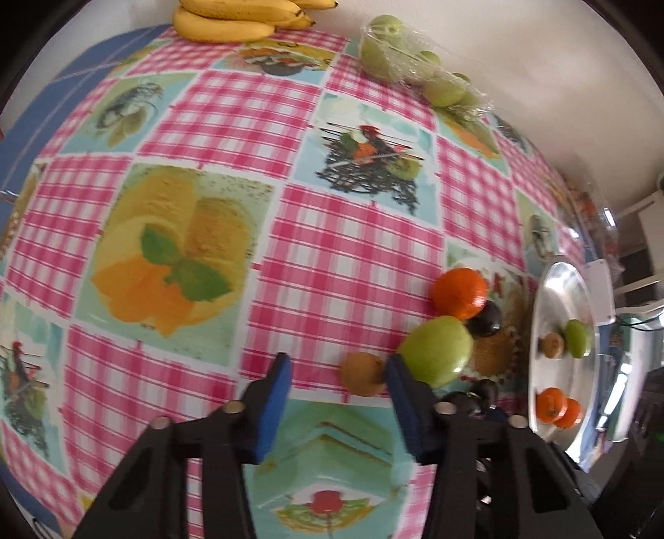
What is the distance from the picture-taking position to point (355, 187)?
0.561ft

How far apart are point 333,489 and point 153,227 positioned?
0.640 ft

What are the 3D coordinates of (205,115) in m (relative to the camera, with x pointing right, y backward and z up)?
(-0.106, -0.148, 0.142)

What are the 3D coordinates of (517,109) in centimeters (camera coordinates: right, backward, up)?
(32.8, -28.2, 33.2)

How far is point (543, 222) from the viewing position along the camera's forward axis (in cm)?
25.7

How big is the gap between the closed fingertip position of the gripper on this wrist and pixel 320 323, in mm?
23

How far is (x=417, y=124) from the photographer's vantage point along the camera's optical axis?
211 millimetres

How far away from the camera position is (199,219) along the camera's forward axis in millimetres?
135

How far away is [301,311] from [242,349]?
0.128 ft

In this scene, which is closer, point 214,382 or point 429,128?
point 214,382

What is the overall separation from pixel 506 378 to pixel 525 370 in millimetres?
21

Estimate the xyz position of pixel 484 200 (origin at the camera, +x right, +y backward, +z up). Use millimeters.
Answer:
(151, -217, 94)

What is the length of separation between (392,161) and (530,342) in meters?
0.185

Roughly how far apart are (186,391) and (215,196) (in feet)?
0.385

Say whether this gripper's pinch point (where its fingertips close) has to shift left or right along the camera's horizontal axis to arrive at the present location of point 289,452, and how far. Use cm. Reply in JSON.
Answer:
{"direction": "left", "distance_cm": 2.6}

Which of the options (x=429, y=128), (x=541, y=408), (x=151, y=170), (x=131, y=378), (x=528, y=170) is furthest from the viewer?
(x=528, y=170)

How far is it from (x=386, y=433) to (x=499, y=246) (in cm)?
19.6

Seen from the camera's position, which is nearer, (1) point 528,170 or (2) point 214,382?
(2) point 214,382

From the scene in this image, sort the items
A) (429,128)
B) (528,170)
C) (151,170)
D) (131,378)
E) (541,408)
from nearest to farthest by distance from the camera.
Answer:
(131,378) → (151,170) → (541,408) → (429,128) → (528,170)

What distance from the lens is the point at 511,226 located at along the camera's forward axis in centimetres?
22.4

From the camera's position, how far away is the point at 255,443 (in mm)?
65

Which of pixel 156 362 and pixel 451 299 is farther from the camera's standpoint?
pixel 451 299

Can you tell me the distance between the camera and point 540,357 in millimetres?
202

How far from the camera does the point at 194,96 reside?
0.486ft

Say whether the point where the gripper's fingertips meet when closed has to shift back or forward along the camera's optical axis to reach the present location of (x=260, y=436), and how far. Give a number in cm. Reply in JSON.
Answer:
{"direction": "back", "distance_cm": 6.1}

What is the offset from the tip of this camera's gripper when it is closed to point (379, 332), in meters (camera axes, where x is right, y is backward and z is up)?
(0.027, -0.023, 0.010)

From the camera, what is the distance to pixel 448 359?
0.126m
